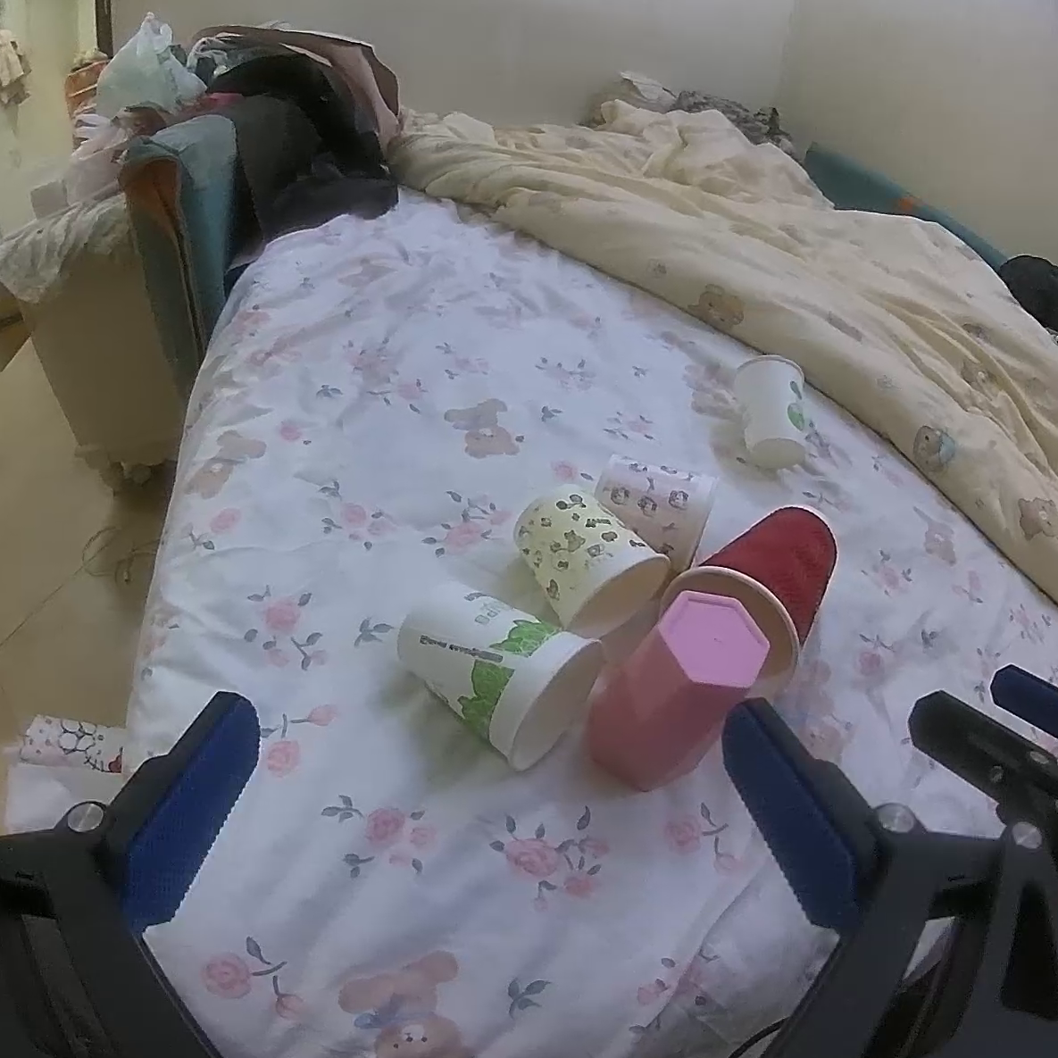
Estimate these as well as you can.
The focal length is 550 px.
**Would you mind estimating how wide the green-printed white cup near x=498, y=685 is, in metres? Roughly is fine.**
0.06 metres.

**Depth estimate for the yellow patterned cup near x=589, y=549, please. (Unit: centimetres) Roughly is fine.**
28 centimetres.

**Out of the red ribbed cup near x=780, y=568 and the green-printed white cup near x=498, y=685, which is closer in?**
The green-printed white cup.

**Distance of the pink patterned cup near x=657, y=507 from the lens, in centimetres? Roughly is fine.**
32 centimetres.

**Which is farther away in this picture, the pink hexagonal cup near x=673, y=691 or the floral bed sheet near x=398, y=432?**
The floral bed sheet.

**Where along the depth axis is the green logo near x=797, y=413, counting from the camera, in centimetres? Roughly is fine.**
40 centimetres.

